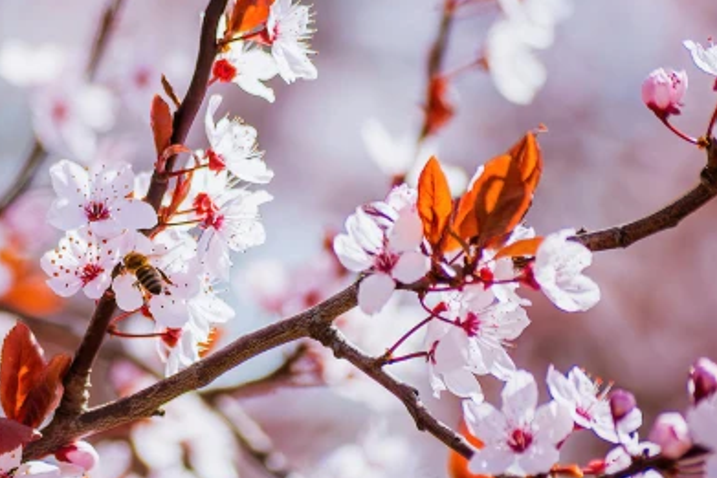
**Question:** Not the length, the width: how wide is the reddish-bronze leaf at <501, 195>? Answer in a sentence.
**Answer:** A grasp on the reddish-bronze leaf at <501, 195> requires a jaw opening of about 1.1 centimetres.

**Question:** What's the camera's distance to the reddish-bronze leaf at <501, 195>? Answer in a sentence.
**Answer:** The camera's distance to the reddish-bronze leaf at <501, 195> comes out to 28.2 centimetres.

